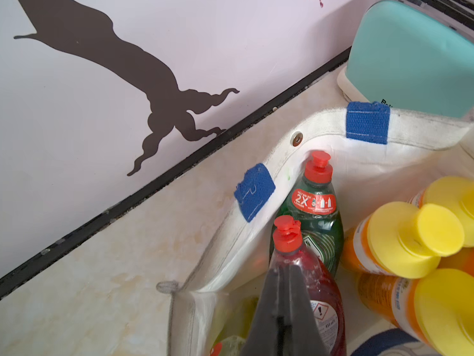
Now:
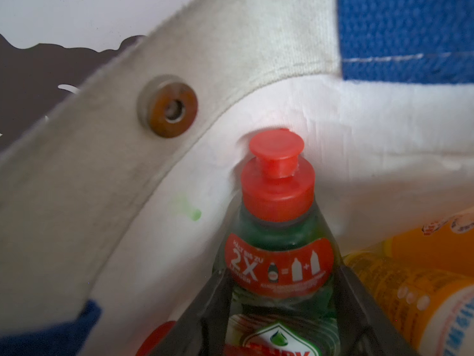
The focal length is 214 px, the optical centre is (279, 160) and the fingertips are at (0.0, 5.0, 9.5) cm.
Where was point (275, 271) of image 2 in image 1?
[315, 202]
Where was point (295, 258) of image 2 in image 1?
[322, 198]
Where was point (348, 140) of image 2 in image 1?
[347, 157]
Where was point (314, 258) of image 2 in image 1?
[329, 200]
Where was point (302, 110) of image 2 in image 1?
[331, 145]
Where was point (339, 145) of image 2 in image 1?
[343, 158]
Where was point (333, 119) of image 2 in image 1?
[342, 149]
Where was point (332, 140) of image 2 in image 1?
[341, 156]
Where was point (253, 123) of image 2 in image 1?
[312, 147]
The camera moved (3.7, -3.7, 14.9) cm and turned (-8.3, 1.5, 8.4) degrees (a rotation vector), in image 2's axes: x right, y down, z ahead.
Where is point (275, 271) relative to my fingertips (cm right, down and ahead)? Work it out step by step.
In image 1: (315, 202)
Lens distortion: small
Corrected for the turn = (315, 202) rotated by (8.3, -1.5, -8.4) degrees = (312, 165)
Disparity in y = 165 - 271 = -106 px
Pixels from centre = 165 - 160 = 5 px
Depth = (focal length × move down - pixels from centre × move ahead) / disparity = (214 × (-3.7) - 5 × 14.9) / (-106) = (-791.8 - 74.5) / (-106) = -866.3 / (-106) = 8.2 cm
Right of the camera ≈ -0.1 cm
Down from the camera ≈ 4.0 cm
Offset = (right, down, depth) - fingertips = (-0.1, 4.0, 8.2) - (0.0, 5.0, 9.5) = (-0.1, -1.0, -1.3) cm
Between the fingers? maybe
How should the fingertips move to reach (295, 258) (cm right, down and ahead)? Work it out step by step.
In image 1: (322, 198)
Lens distortion: small
Corrected for the turn = (322, 198) rotated by (8.3, -1.5, -8.4) degrees = (318, 160)
Disparity in y = 160 - 258 = -98 px
Pixels from centre = 160 - 160 = 0 px
Depth = (focal length × move down - pixels from centre × move ahead) / disparity = (214 × (-3.7) - 0 × 14.9) / (-98) = (-791.8 - 0) / (-98) = -791.8 / (-98) = 8.1 cm
Right of the camera ≈ 0.6 cm
Down from the camera ≈ 3.5 cm
Offset = (right, down, depth) - fingertips = (0.6, 3.5, 8.1) - (0.0, 5.0, 9.5) = (0.6, -1.5, -1.4) cm
Between the fingers? no
